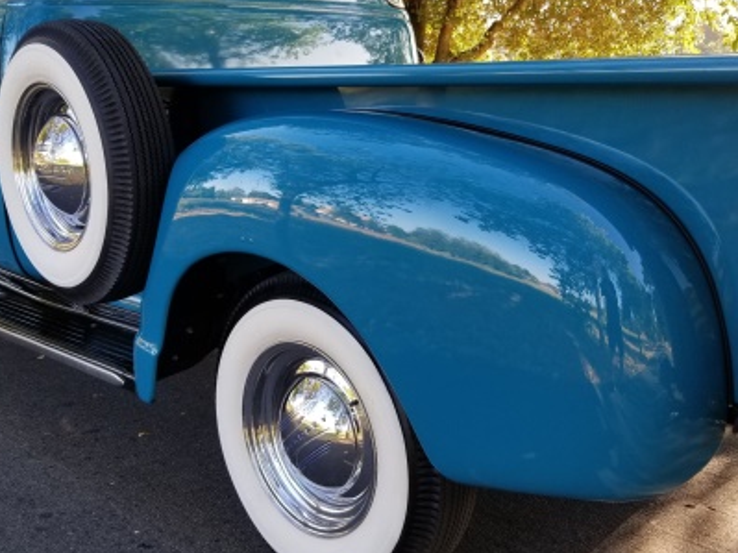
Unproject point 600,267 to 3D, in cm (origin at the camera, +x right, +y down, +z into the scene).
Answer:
(41, -2, 160)

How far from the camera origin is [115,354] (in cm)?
277

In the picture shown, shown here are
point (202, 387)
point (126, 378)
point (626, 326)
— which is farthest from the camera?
point (202, 387)

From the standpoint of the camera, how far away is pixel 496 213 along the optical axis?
169 cm

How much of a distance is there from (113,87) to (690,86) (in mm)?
1474

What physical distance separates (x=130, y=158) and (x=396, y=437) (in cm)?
103

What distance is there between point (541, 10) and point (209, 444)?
6.61 m

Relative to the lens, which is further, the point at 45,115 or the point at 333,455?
the point at 45,115

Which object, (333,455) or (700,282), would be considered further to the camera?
(333,455)

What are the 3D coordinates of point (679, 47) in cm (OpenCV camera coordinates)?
(312, -231, 900)

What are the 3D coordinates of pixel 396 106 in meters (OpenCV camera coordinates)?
(0.06, -0.40, 2.08)

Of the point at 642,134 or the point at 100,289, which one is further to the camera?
the point at 100,289

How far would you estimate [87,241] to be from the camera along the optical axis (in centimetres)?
254

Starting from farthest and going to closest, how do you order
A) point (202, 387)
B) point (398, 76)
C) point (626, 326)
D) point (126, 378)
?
point (202, 387)
point (126, 378)
point (398, 76)
point (626, 326)

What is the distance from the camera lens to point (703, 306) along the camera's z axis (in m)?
1.68

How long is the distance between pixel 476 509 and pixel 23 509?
4.28 ft

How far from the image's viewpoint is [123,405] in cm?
339

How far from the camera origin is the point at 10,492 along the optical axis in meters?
2.73

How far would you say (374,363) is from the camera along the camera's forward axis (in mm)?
1977

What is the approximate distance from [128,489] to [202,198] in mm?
1042

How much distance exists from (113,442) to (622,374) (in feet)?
6.59

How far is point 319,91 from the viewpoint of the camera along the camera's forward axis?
2227 mm

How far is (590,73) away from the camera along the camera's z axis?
1.65m
